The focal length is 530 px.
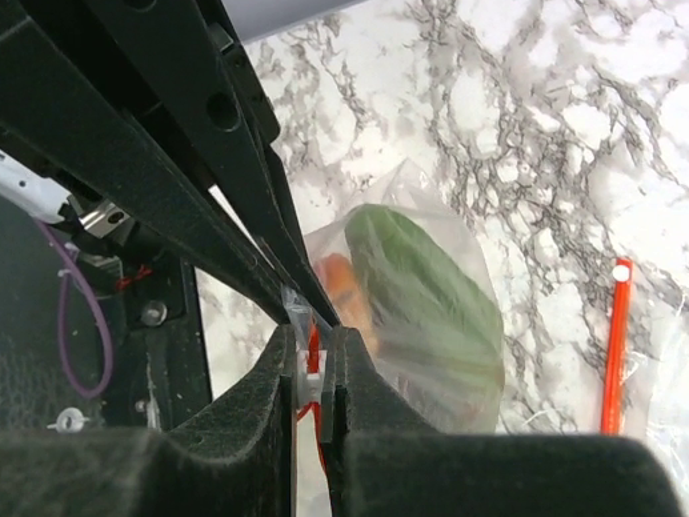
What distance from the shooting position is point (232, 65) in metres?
0.161

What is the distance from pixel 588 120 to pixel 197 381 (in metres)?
0.494

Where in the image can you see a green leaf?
(427, 300)

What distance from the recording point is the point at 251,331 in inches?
21.87

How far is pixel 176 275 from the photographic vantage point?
1.939ft

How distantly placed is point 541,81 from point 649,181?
6.23 inches

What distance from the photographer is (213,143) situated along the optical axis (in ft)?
0.447

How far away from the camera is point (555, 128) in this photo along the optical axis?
55.6 centimetres

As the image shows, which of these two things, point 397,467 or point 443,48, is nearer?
point 397,467

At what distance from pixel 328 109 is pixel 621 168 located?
12.84 inches

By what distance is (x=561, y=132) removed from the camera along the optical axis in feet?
1.814

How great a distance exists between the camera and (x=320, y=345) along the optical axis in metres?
0.162

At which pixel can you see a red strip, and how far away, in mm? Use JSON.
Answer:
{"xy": [616, 348], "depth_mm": 464}

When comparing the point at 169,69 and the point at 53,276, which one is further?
the point at 53,276

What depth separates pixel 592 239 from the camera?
509 millimetres

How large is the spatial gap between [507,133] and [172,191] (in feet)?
1.630

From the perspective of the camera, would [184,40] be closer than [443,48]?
Yes

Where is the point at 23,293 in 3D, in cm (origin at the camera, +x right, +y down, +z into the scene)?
(-39.4, 4.3, 63.6)

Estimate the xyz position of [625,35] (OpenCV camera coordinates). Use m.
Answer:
(0.308, -0.244, 0.574)
